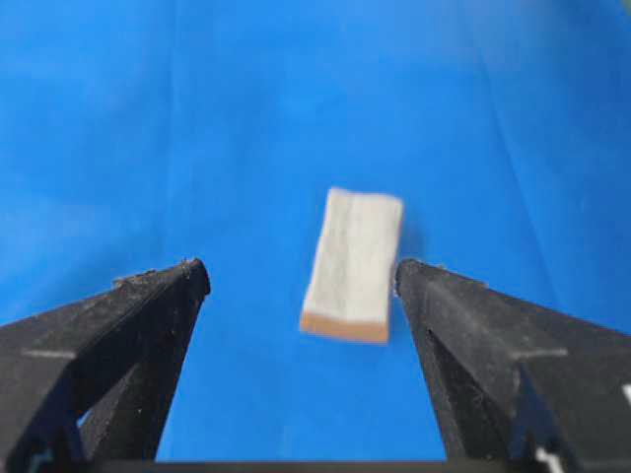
Operator: Between the point at (441, 123) and the point at (309, 322), which is at greater depth?
Robot: point at (441, 123)
Operator: From the camera, how far is the point at (500, 251) (centimeters)? A rough figure will do.
Robot: 46
Operator: Answer this for the image: the point at (363, 249) closer to the camera than the point at (487, 154)? (Y/N)
Robot: Y
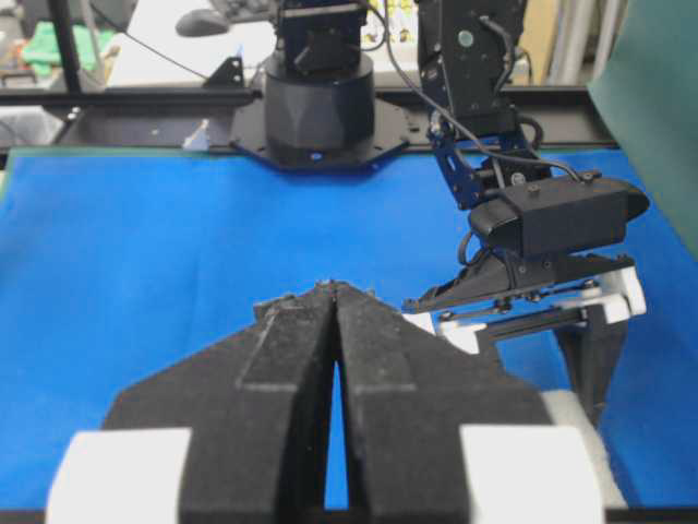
Operator: Between the point at (539, 264) and the point at (44, 22), which is at greater depth?
Robot: point at (44, 22)
Operator: From the camera, how far is the point at (470, 377) (centimeters)? A rough figure will do.
Robot: 9
Operator: Answer this for the image: the point at (260, 403) closer to the camera than the point at (466, 334)? (Y/N)
Robot: Y
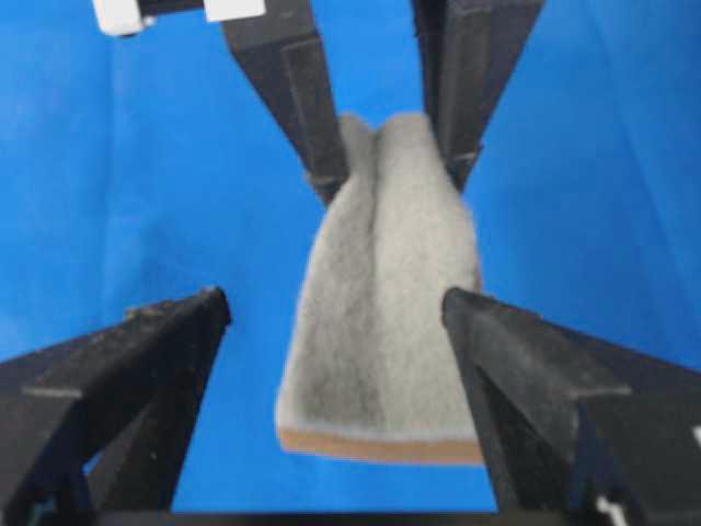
Operator: Between the point at (324, 364) and the point at (491, 65), which is at greater depth?
Robot: point at (491, 65)
Operator: From the camera, how far is the point at (139, 63) (centimeters)? A rough figure will do.
Robot: 43
Operator: Answer this for the image: the point at (312, 465) closer to the camera than the point at (257, 174)? (Y/N)
Robot: Y
